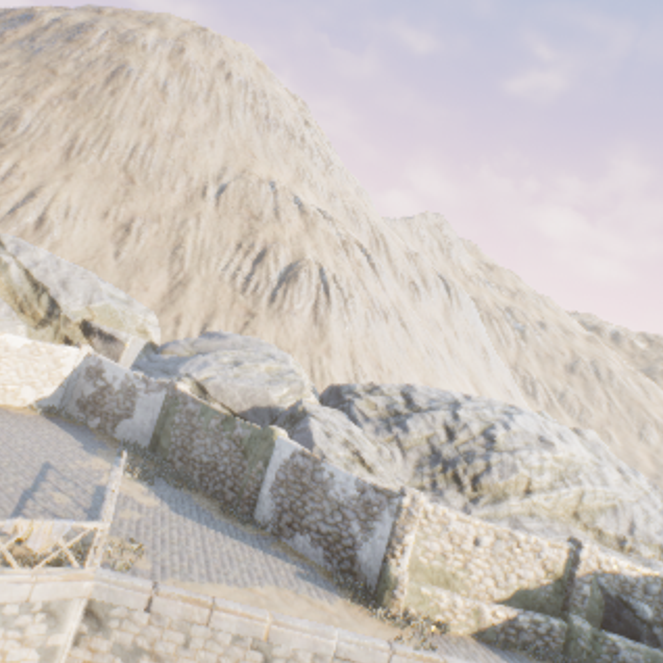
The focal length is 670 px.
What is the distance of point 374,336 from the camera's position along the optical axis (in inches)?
2536

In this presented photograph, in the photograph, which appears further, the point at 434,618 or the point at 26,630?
the point at 434,618

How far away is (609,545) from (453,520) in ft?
33.0

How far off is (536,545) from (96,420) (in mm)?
19175

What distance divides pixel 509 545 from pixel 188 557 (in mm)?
9866

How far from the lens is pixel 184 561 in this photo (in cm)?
1913

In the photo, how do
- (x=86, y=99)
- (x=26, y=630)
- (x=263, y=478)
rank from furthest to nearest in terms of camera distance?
(x=86, y=99)
(x=263, y=478)
(x=26, y=630)

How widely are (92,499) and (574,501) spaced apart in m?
19.4

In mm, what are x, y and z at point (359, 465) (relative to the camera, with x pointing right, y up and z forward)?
(1000, -4881, 27038)

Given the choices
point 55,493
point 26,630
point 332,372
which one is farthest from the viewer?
point 332,372

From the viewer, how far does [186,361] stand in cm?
3285

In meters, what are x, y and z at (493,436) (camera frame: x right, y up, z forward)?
(7.07, -4.34, 31.27)

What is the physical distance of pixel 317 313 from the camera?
60.0m

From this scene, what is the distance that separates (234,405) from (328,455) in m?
6.13

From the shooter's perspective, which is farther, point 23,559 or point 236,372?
point 236,372

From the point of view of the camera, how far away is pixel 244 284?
5959cm

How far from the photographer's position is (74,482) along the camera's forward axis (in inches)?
886

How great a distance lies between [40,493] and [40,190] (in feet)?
145

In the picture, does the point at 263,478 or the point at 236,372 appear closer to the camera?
the point at 263,478

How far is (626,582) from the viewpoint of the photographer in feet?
77.3

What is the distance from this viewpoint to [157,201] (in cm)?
6458

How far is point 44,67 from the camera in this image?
73565 millimetres

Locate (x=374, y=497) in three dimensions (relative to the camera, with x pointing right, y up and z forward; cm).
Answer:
(126, -491, 2214)
